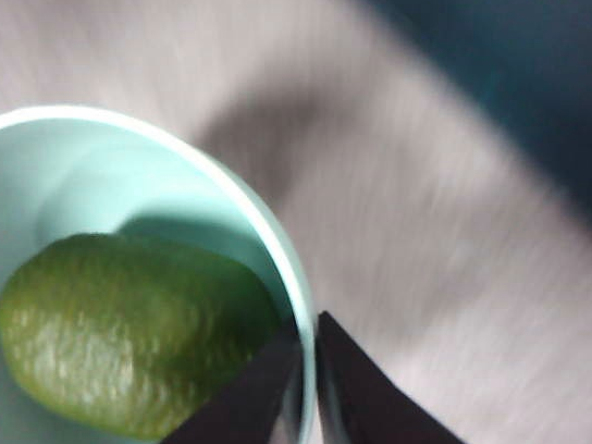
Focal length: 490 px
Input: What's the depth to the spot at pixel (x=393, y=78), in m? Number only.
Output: 0.179
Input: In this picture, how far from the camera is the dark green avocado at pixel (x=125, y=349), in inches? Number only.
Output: 4.5
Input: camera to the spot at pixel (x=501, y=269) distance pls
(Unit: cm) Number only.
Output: 18.1
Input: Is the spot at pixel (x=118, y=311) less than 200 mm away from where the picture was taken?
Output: Yes.
